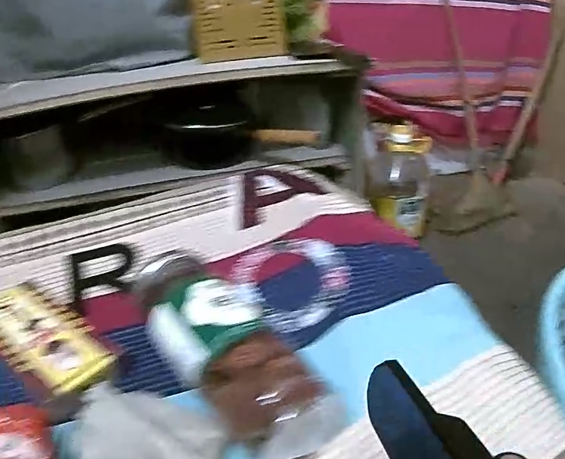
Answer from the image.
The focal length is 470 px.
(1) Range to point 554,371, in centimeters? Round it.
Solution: 25 centimeters
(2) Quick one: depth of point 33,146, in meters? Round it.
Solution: 0.77 meters
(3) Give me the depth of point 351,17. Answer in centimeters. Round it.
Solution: 118 centimeters
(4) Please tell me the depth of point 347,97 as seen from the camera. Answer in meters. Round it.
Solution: 0.83 meters
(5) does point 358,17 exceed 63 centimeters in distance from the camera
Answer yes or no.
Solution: yes
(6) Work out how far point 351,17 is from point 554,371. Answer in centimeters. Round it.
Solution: 113 centimeters
